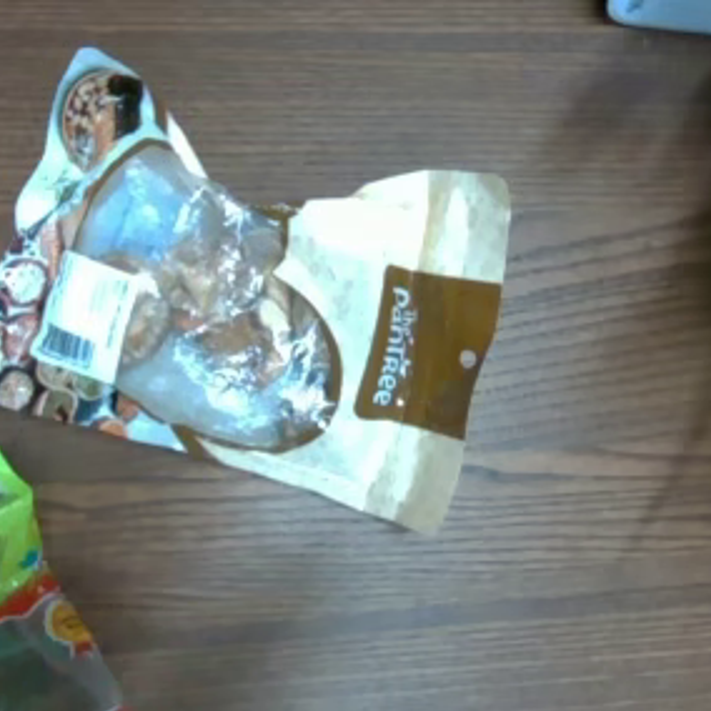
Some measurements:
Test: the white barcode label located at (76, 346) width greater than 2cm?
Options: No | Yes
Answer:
Yes
